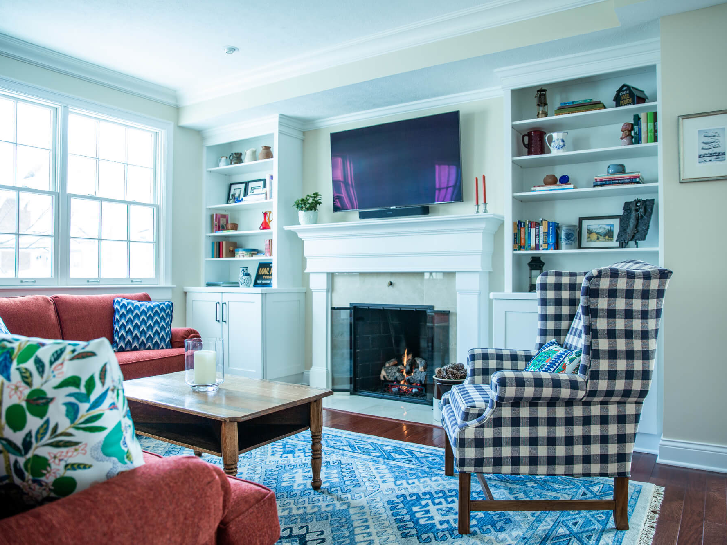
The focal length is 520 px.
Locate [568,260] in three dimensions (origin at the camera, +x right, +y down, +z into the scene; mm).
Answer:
(1419, -82, 3551)

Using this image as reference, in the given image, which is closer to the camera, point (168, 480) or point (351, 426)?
point (168, 480)

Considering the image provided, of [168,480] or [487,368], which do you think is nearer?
[168,480]

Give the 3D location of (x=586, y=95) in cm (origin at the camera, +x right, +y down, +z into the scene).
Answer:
(152, -120, 349)

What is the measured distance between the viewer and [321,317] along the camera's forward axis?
4.54m

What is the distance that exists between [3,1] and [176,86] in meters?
1.56

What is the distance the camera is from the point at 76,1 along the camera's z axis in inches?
127

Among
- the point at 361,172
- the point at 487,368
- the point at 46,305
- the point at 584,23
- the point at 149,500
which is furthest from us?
the point at 361,172

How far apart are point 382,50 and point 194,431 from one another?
2845mm

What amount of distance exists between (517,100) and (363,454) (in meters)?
2.58

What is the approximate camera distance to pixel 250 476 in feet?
8.33

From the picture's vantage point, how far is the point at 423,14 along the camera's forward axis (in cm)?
332

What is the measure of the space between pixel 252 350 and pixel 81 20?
8.86 ft

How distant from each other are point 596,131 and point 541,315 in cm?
166

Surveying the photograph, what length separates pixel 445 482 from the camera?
2427 mm

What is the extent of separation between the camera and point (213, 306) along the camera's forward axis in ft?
15.7

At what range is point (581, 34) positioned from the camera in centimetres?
296

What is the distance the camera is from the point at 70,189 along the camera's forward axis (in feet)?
14.0

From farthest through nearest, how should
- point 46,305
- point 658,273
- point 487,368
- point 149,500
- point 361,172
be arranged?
point 361,172 > point 46,305 > point 487,368 > point 658,273 > point 149,500

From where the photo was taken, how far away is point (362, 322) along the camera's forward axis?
447cm

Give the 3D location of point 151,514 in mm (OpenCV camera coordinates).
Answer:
(-371, 425, 918)

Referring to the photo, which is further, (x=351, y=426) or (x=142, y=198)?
(x=142, y=198)

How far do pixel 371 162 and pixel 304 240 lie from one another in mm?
892
